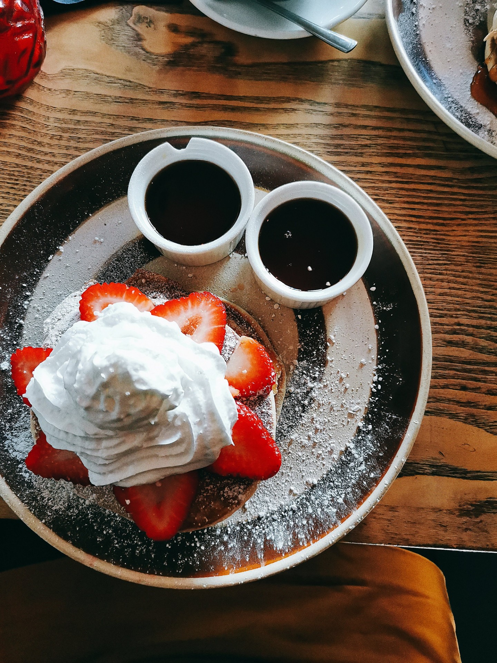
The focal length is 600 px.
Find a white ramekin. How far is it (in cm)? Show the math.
Location: (315, 194)
Opposite edges: (275, 300), (338, 189)
Apparent size = √((338 - 275)² + (300 - 189)²) = 128 px
Physical size ≈ 7.5 cm
Distance = focal length × physical size / apparent size = 600 × 7.5 / 128 = 35.2 cm
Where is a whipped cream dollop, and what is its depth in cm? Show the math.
Location: (133, 397)
Opposite edges: (33, 373), (232, 423)
Apparent size = √((232 - 33)² + (423 - 373)²) = 205 px
Physical size ≈ 10.3 cm
Distance = focal length × physical size / apparent size = 600 × 10.3 / 205 = 30.1 cm
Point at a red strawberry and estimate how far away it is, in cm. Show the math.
Location: (159, 504)
Opposite edges: (130, 513), (196, 491)
Apparent size = √((196 - 130)² + (513 - 491)²) = 70 px
Physical size ≈ 3.8 cm
Distance = focal length × physical size / apparent size = 600 × 3.8 / 70 = 32.6 cm
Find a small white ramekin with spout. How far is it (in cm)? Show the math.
Location: (197, 154)
Opposite edges: (166, 142), (218, 259)
Apparent size = √((218 - 166)² + (259 - 142)²) = 128 px
Physical size ≈ 7.5 cm
Distance = focal length × physical size / apparent size = 600 × 7.5 / 128 = 35.2 cm
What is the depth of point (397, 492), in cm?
38.4
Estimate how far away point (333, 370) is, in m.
0.39
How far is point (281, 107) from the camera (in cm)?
40.8
